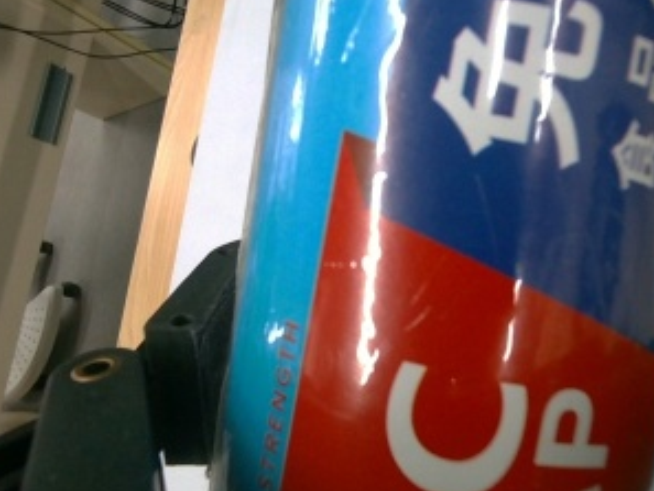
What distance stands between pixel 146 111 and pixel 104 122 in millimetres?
275

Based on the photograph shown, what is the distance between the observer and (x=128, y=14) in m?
1.479

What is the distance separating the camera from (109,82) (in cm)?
156.1

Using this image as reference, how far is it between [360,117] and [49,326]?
1798 millimetres

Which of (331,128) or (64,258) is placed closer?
(331,128)

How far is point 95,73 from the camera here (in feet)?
4.944

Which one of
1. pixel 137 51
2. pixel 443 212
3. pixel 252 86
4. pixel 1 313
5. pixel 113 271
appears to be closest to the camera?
pixel 443 212

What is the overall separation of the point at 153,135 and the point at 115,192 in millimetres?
245

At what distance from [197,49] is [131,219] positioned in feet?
3.944

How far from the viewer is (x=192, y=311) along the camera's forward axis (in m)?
0.078

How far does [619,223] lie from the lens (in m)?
0.055

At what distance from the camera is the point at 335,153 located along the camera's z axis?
5.9 centimetres

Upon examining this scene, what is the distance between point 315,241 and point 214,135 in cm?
36.1

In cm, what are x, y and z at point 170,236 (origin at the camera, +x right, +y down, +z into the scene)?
(-13.8, -0.8, 43.8)

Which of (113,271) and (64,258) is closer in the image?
(113,271)

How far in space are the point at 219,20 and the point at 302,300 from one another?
1.551 ft

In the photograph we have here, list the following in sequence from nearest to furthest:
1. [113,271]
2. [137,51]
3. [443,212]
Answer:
1. [443,212]
2. [137,51]
3. [113,271]

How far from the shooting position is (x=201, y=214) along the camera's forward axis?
387 millimetres

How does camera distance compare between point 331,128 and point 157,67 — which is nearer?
point 331,128

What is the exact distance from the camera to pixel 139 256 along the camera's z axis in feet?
1.522

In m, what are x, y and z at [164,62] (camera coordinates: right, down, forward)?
(-0.475, -0.538, 1.437)

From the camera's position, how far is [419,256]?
0.055 meters

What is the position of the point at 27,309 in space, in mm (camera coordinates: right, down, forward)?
(-990, 212, 1668)
